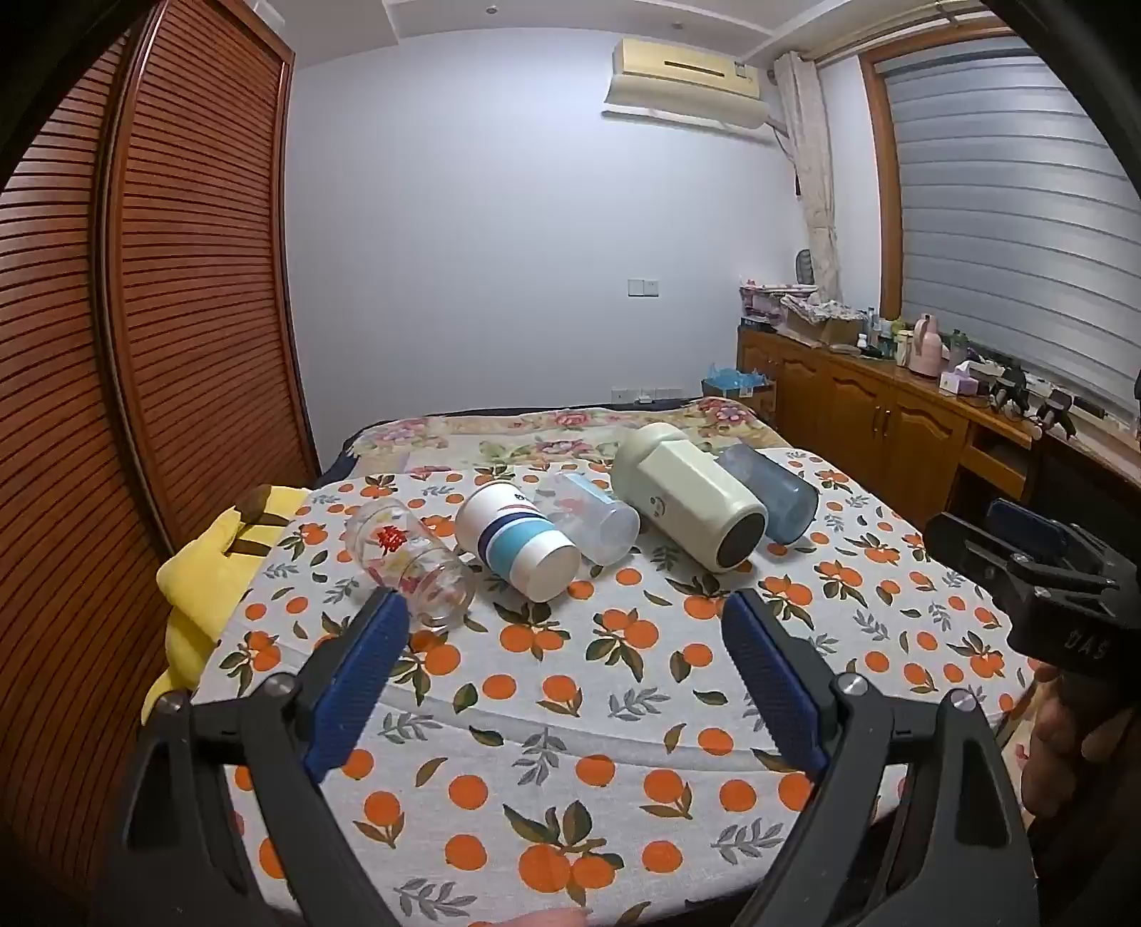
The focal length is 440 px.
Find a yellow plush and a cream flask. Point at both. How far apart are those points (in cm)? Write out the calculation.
Yellow plush: at (207, 571), depth: about 41.0 cm
Cream flask: at (689, 500), depth: about 33.4 cm
Offset in the image plane: about 56.6 cm
Depth offset = 41.0 - 33.4 = 7.6 cm
Straight-line distance = sqrt(offset in the image plane^2 + depth offset^2) = sqrt(56.6^2 + 7.6^2) = 57.1 cm
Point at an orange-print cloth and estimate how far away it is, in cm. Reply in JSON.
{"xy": [571, 714], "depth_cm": 22.8}
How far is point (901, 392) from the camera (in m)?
1.203
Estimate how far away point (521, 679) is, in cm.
25.1
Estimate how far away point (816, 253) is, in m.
1.796
